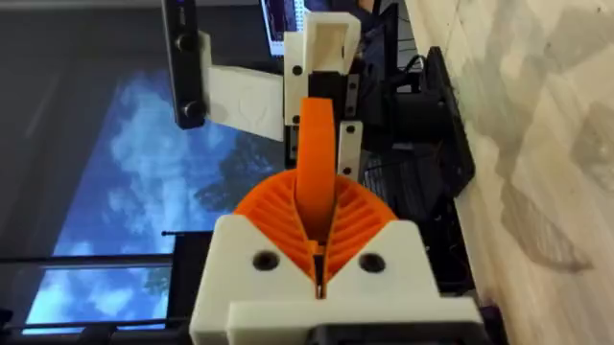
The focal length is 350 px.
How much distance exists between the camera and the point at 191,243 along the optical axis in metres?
1.748

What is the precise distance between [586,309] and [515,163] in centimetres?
12.0

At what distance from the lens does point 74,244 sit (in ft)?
7.214

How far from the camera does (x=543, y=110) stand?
262mm

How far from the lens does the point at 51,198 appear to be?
2.267 m

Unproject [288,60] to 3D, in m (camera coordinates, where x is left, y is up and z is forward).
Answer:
(0.017, 0.081, 0.266)

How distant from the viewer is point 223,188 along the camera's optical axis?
235.7 cm

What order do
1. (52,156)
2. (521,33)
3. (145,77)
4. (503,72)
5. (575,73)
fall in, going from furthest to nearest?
(145,77)
(52,156)
(503,72)
(521,33)
(575,73)

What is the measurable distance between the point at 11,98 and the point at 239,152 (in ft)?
5.350

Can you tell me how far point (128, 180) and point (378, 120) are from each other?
2.327 metres

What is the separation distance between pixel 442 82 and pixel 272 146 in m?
2.113

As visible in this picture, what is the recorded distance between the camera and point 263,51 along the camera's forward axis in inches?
109.09

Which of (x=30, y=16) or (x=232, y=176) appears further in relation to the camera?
(x=30, y=16)

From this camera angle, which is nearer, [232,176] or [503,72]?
[503,72]

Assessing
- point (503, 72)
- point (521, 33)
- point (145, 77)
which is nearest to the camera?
point (521, 33)

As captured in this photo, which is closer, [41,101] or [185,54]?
[185,54]

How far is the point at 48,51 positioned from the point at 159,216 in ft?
5.061

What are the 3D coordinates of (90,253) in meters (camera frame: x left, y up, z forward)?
(1.376, -0.538, 2.186)

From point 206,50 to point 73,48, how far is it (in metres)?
2.922

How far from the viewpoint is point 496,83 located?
0.326m

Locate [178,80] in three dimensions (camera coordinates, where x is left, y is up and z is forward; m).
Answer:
(0.126, 0.083, 0.334)

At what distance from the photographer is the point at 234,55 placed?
8.964ft

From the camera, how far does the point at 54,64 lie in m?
2.545
